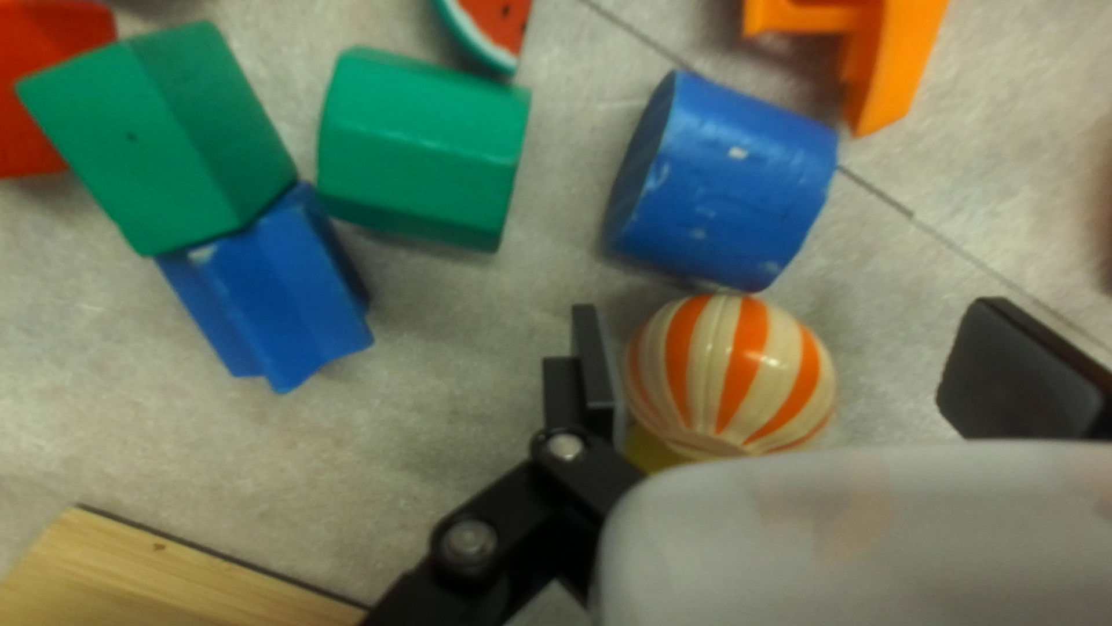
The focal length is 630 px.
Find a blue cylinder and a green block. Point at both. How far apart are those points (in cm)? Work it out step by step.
Blue cylinder: pixel (723, 180), depth ≈ 13.4 cm
Green block: pixel (423, 152), depth ≈ 12.5 cm
Difference across the image ≈ 6.3 cm
Depth difference = 13.4 - 12.5 = 0.9 cm
Straight-line distance = √(difference across the image² + depth difference²) = √(6.3² + 0.9²) = 6.4 cm
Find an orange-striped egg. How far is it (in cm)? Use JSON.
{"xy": [730, 372], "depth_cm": 14.4}
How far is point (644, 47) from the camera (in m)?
0.148
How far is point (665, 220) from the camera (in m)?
0.138
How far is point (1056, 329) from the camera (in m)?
0.187
